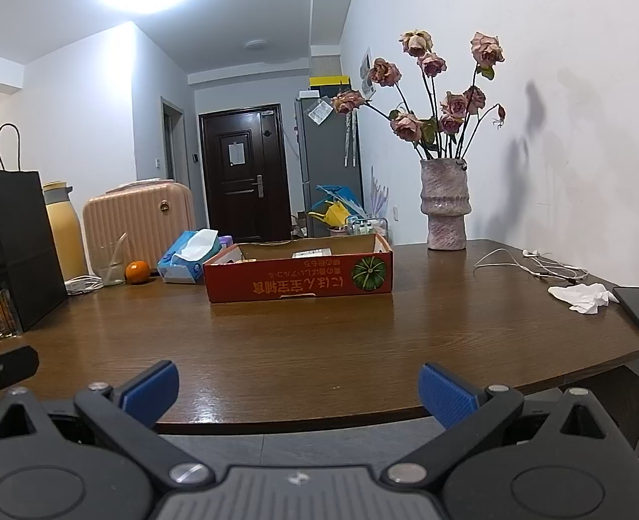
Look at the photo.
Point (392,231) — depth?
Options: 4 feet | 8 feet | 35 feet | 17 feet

8 feet

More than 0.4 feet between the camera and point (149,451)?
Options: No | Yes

No

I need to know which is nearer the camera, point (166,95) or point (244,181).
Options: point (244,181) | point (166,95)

point (166,95)

